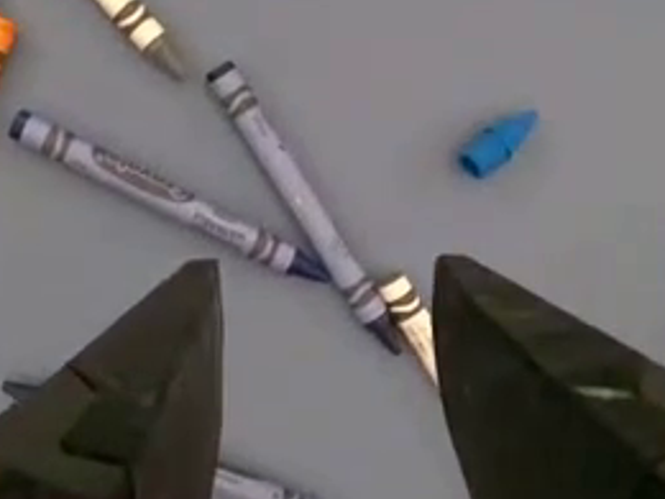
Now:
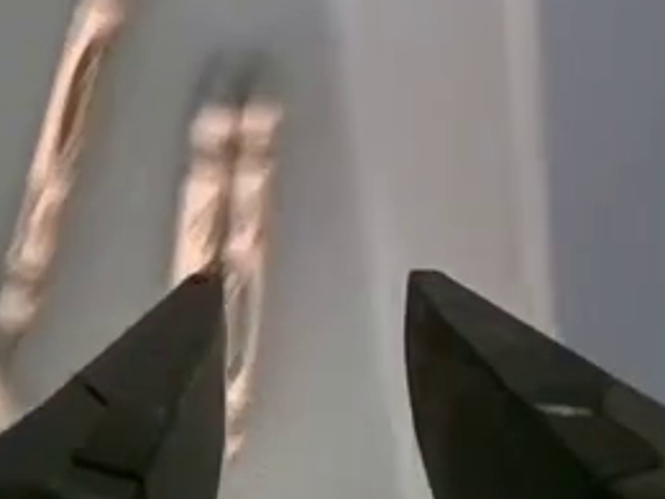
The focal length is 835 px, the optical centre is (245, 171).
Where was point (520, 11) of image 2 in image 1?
out of view
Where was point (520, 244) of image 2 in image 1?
out of view
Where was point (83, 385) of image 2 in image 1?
on the gripper
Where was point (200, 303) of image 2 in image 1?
on the gripper
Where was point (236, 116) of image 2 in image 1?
out of view
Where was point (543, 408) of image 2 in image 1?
on the gripper
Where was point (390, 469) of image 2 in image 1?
out of view
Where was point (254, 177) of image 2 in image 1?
out of view
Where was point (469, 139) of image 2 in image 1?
out of view
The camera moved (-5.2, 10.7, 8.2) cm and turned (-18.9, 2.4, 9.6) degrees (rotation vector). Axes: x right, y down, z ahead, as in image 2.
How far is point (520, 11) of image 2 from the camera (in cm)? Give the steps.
Same point in image 1: out of view, so can't triangulate
Depth ≈ 17.7 cm
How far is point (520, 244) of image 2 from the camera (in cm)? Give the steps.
Same point in image 1: out of view, so can't triangulate
Depth ≈ 19.3 cm
